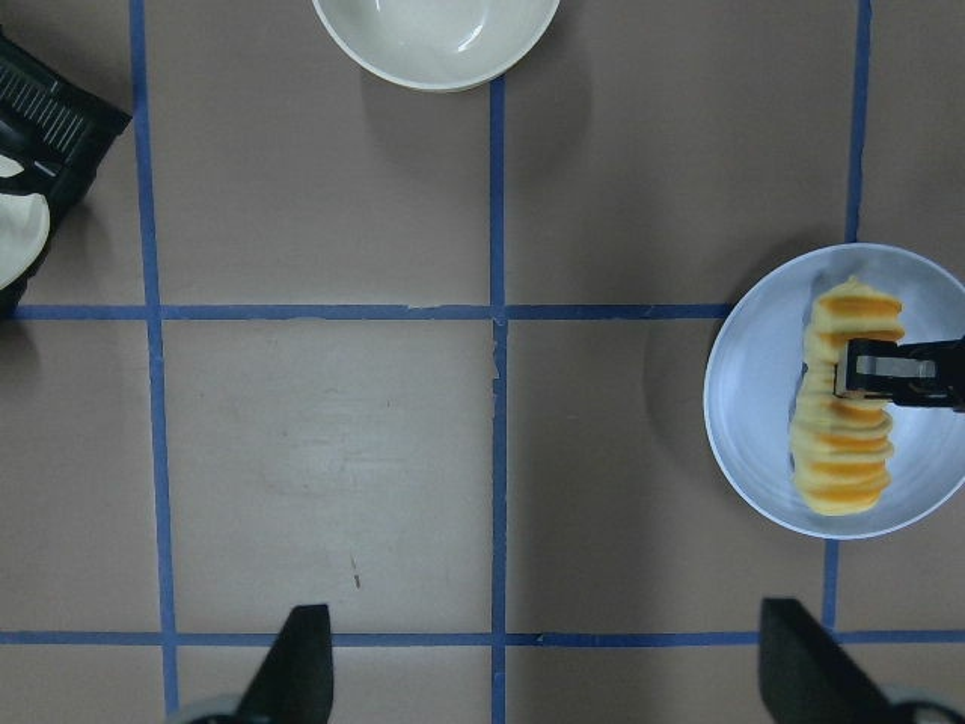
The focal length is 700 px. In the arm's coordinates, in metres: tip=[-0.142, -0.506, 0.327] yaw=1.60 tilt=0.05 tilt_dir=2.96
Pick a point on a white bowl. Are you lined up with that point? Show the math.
White bowl: pixel (416, 44)
Spot straight below the gripper: (503, 415)
Error right in the image ~ -0.052 m
Error up in the image ~ 0.247 m
Image right, in the arm's axes = (cos(yaw), sin(yaw)) = (cos(1.60), sin(1.60)) = (-0.029, 1.000)
Image up, in the arm's axes = (-sin(yaw), cos(yaw)) = (-1.000, -0.029)
Move = error right * image right + error up * image up = -0.052 * (-0.029, 1.000) + 0.247 * (-1.000, -0.029) = (-0.245, -0.059) m
Target = tip + move = (-0.142, -0.506) + (-0.245, -0.059) = (-0.387, -0.565) m
Distance to move = sqrt((-0.245)**2 + (-0.059)**2) = 0.252 m
Lined up (within 0.02 m)? 0.252 >= 0.02, so no
